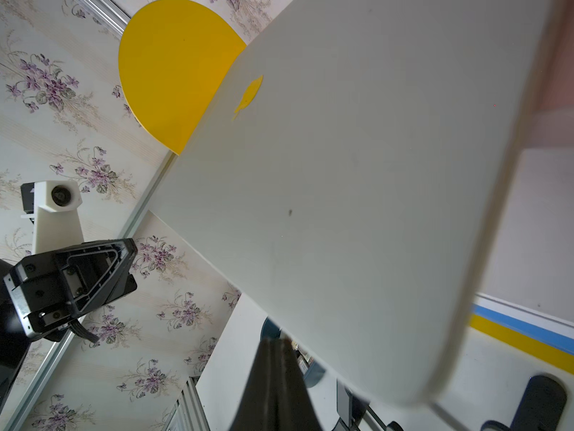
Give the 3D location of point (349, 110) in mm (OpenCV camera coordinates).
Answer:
(20, -31, 79)

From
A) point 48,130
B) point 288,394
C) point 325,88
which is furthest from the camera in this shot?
point 48,130

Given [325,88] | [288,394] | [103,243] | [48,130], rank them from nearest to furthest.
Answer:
[288,394], [325,88], [103,243], [48,130]

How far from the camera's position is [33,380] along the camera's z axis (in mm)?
552

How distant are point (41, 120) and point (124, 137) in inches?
6.31

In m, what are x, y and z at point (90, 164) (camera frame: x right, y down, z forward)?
(-0.491, -0.118, 0.565)

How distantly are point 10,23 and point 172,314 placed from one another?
74.3cm

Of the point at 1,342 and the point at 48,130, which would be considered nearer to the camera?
the point at 1,342

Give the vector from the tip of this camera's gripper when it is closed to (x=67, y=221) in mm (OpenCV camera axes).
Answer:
(-236, -44, 154)

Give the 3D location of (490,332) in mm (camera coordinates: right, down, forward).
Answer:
(280, 151, 356)

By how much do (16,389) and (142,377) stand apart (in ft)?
0.919

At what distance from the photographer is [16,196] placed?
49.6 centimetres

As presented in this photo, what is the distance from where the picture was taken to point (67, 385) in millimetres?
604

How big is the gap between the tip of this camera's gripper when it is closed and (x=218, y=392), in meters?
0.719

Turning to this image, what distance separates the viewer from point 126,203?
62.0cm

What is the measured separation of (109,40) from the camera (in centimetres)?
54.8

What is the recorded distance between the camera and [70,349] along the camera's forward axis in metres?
0.598

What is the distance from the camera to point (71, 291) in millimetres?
220

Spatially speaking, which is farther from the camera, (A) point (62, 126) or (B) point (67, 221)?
(A) point (62, 126)

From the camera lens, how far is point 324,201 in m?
0.068

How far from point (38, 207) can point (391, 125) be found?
1.073ft

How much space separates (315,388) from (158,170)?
0.603m

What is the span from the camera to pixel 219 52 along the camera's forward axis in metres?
0.365

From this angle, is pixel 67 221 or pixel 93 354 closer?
pixel 67 221

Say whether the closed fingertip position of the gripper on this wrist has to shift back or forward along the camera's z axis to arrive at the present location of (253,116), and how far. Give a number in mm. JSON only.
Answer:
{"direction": "forward", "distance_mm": 59}

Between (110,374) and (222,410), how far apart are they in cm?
34.5

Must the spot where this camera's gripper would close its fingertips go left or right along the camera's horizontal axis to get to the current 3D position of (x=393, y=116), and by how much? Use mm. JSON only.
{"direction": "right", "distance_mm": 34}
